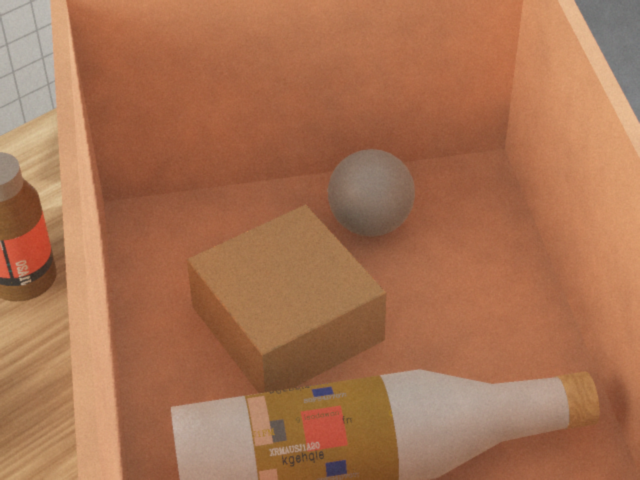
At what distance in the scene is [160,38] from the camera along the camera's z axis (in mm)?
788

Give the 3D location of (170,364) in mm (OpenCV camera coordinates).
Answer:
(-90, 75, 779)

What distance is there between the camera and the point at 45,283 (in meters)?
0.821

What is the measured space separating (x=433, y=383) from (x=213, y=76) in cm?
25.3

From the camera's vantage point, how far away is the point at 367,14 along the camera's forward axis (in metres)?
0.803

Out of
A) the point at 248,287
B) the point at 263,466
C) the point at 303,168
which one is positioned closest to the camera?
the point at 263,466

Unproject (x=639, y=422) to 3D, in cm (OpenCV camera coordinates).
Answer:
(17.6, 10.1, 71.0)

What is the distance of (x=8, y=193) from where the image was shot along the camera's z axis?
0.764 m

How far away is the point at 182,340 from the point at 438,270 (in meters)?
0.170

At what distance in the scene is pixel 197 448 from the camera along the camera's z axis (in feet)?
2.193

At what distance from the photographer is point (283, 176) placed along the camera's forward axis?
0.890 m

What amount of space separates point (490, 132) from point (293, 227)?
0.181 m

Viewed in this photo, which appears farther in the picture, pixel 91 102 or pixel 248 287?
pixel 91 102

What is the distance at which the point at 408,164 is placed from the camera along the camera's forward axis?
2.949 ft

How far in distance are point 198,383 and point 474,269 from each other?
0.637ft

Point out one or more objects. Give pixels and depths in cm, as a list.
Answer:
- box [287,300]: 75.3 cm

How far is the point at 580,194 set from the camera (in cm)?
75.7

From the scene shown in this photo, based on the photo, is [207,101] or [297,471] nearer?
[297,471]
